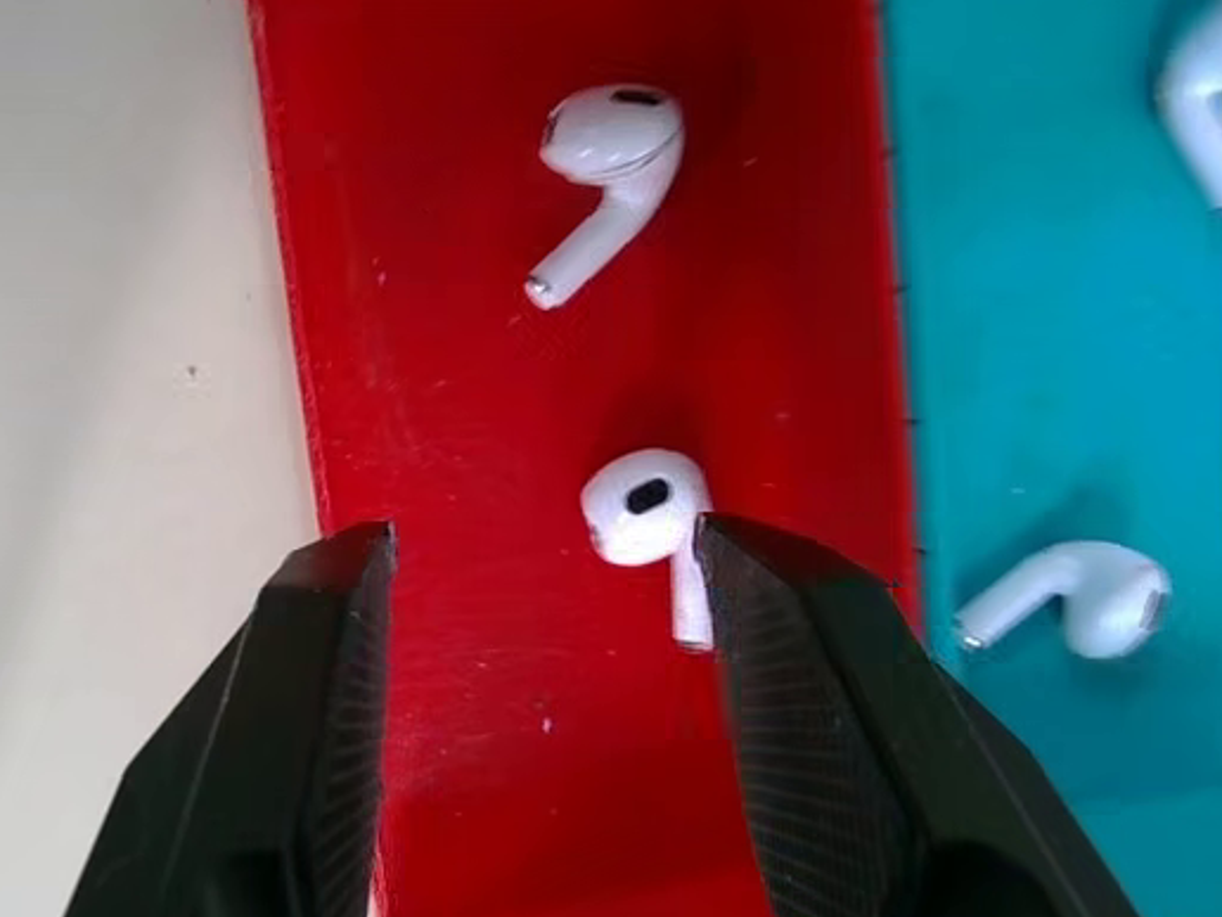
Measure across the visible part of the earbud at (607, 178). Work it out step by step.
Physical span ≈ 2.8 cm
Endpoints: (598, 271), (618, 85)
Span in pixels = √((618 − 598)² + (271 − 85)²) = 187 px
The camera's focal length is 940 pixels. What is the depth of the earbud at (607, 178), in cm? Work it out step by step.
Depth = focal length × physical span ÷ span in pixels = 940 × 2.8 ÷ 187 = 14.1 cm
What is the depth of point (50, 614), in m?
0.172
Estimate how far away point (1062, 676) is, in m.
0.178
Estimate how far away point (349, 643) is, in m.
0.072
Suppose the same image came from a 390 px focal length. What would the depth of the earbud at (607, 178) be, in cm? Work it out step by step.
Depth = focal length × physical span ÷ span in pixels = 390 × 2.8 ÷ 187 = 5.8 cm
